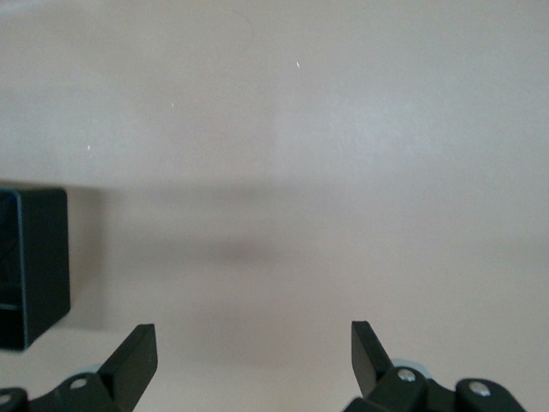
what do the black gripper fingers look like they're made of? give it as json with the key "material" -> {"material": "probably plastic, with metal screws"}
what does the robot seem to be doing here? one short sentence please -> it's hard to say for sure, but the gripper is open and empty above a mostly bare surface, maybe about to reach for something.
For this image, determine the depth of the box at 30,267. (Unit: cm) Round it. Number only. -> 47
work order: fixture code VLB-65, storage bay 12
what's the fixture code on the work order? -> the fixture code is VLB-65.
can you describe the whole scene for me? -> a pale, slightly shiny surface fills most of the view, with soft shadows and a few tiny bright specks. a dark, open box-like object is cut off by the left edge. two black gripper fingers poke in from the bottom.
